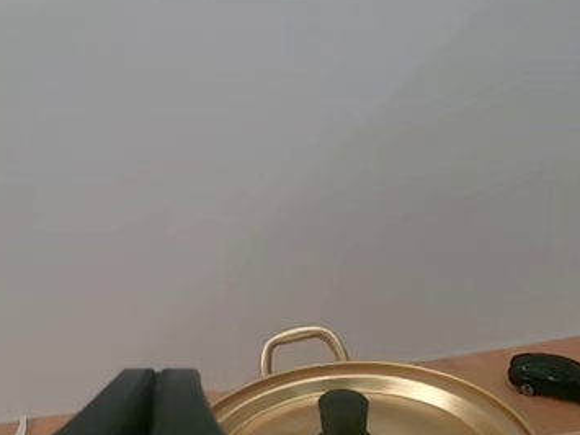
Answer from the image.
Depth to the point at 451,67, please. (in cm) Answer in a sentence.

The range from the camera to the point at 451,67 is 47.3 centimeters.

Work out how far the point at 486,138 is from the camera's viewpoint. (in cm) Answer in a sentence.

The distance from the camera to the point at 486,138 is 49.3 centimeters.

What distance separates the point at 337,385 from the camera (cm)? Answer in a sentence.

Seen from the camera, the point at 337,385 lies at a depth of 37.3 centimeters.

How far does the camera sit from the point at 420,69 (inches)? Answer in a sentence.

Looking through the camera, the point at 420,69 is about 18.5 inches away.

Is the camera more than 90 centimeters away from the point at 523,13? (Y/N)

N

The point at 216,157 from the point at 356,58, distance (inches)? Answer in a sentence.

The distance of the point at 216,157 from the point at 356,58 is about 4.8 inches.

